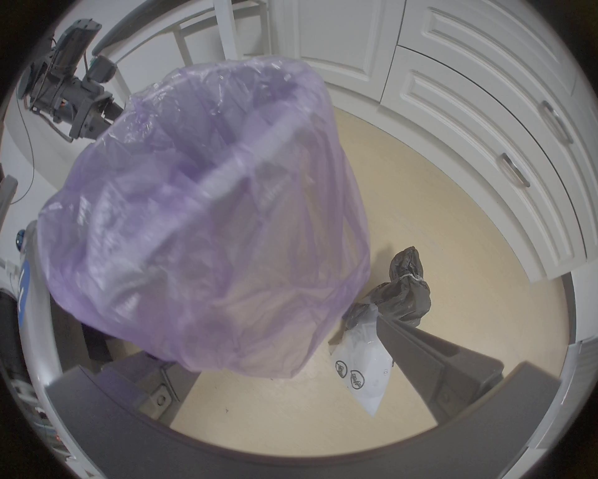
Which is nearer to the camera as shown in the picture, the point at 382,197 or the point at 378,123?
the point at 382,197

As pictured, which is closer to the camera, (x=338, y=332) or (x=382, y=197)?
(x=338, y=332)

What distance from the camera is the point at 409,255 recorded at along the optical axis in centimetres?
19.6

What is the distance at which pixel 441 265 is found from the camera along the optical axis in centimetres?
26.3

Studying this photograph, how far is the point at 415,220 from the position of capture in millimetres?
302

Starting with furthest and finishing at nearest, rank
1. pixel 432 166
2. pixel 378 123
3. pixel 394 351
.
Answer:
pixel 378 123 > pixel 432 166 > pixel 394 351

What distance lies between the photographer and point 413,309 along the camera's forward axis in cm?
12.1

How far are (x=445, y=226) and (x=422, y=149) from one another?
0.809ft

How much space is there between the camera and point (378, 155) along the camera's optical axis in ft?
1.242

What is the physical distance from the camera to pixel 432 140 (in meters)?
0.320

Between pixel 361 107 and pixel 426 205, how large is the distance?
0.373 meters

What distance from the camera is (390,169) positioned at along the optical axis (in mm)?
358

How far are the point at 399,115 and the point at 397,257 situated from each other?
1.407 ft

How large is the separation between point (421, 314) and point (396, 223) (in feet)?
0.735

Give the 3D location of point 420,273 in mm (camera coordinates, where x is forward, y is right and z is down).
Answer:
(175, 157, 43)

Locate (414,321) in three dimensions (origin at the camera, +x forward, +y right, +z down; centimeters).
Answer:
(13.6, 12.2, 8.5)

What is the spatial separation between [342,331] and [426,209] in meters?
0.327

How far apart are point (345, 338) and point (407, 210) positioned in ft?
0.952

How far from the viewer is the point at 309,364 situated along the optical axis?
211mm

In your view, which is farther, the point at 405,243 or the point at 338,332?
the point at 405,243

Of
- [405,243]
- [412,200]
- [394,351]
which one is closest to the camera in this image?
[394,351]

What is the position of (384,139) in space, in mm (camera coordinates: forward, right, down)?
(407, 261, -305)

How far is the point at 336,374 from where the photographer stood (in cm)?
20.4
